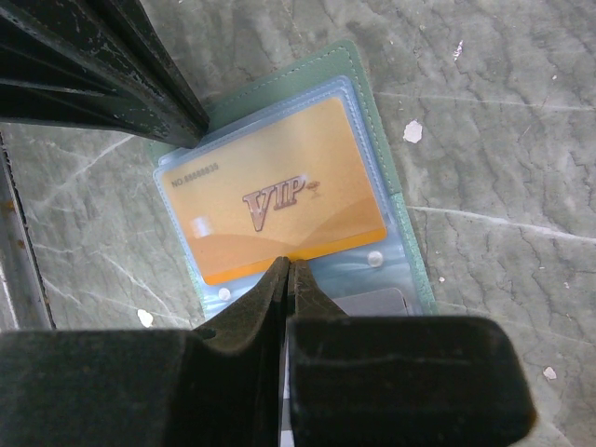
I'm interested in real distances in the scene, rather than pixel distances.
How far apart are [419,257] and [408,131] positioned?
0.046 meters

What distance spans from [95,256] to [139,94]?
0.395ft

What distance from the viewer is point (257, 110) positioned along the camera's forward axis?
0.475 ft

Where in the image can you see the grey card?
(372, 303)

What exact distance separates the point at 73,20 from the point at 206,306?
12.4cm

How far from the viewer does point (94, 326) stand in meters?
0.207

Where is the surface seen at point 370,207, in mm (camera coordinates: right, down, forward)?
(24, -5, 136)

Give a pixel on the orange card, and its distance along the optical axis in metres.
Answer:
[279,196], 0.144 metres

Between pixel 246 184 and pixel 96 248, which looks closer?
pixel 246 184

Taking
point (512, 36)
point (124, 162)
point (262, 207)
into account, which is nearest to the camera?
point (512, 36)

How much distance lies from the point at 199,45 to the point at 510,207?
14.1 centimetres

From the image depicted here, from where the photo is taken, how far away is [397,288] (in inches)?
5.40

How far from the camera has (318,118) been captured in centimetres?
13.6

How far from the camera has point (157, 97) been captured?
0.120 meters

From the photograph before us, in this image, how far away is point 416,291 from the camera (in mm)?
137

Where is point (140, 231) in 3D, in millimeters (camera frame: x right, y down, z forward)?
(-83, 5, 185)

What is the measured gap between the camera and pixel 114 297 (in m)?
0.198

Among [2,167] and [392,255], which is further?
[2,167]

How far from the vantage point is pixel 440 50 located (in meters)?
0.126
